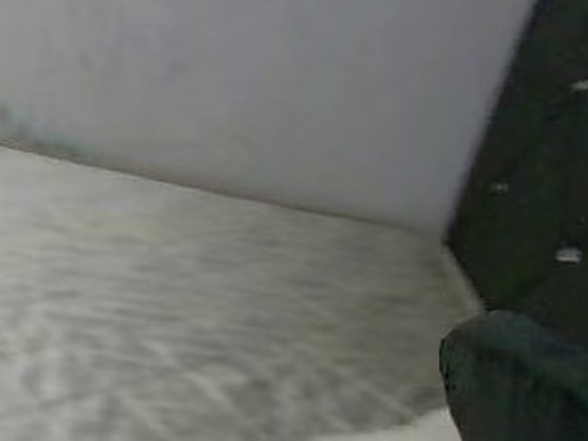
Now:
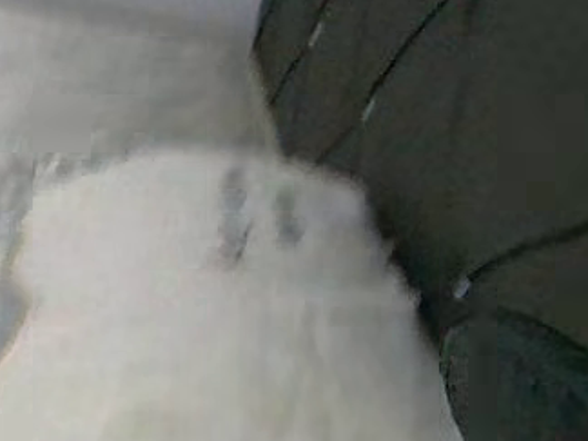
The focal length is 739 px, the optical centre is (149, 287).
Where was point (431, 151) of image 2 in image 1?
out of view
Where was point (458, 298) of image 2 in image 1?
out of view
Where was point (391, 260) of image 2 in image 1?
out of view
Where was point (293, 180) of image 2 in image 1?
out of view
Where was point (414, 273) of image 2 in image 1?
out of view
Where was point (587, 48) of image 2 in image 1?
out of view
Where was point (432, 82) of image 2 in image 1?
out of view
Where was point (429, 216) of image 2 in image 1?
out of view
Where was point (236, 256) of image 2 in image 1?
out of view
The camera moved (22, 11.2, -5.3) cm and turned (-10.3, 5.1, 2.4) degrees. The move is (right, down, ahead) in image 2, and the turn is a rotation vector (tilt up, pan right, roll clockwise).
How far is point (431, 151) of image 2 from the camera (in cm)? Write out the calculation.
In image 1: out of view, so can't triangulate
Depth by eye ≈ 56.3 cm
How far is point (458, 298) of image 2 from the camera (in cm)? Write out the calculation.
In image 1: out of view, so can't triangulate
Depth by eye ≈ 49.5 cm
